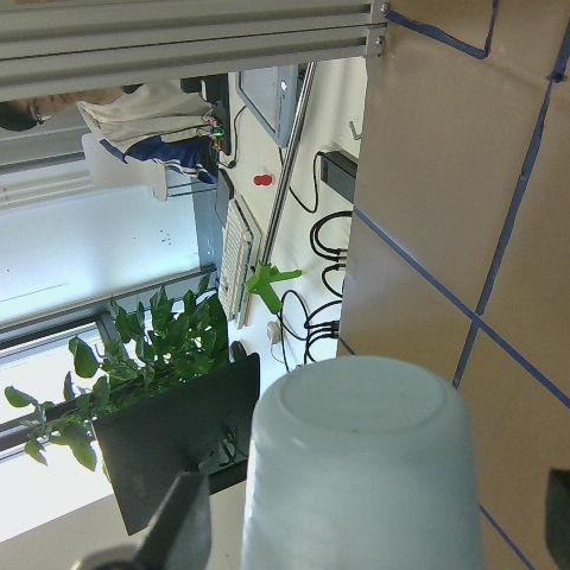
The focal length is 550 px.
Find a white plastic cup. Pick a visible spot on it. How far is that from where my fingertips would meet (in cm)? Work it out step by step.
Where the fingertips would meet: at (375, 488), depth ≈ 16.0 cm
White plastic cup: at (361, 481), depth ≈ 13.3 cm
Forward = object depth - fingertip depth = 13.3 - 16.0 = -2.7 cm
Right of the fingertips ≈ -0.5 cm
Down from the fingertips ≈ -1.2 cm
Total distance = sqrt(forward^2 + right^2 + down^2) = sqrt((-2.7)^2 + (-0.5)^2 + (-1.2)^2) = 3.0 cm
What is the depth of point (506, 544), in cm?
65.8
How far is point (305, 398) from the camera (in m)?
0.15
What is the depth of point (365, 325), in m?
0.80
